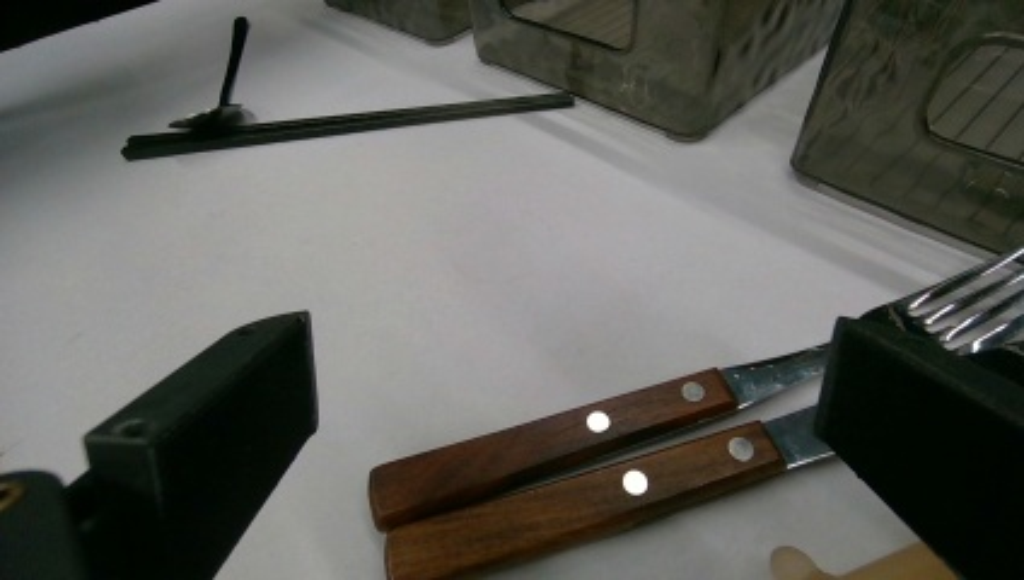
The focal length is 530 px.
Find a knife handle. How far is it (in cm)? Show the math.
Location: (452, 477)
Edges: (370, 502), (729, 386)
Size in pixels = √((729 - 370)² + (502 - 386)²) = 377 px
Actual size ≈ 9.6 cm
Distance = focal length · actual size / size in pixels = 530 · 9.6 / 377 = 13.5 cm
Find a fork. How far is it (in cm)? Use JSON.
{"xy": [957, 310], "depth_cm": 14.9}
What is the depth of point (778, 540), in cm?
12.0
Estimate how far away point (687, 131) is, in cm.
22.2
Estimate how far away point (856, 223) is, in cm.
18.1
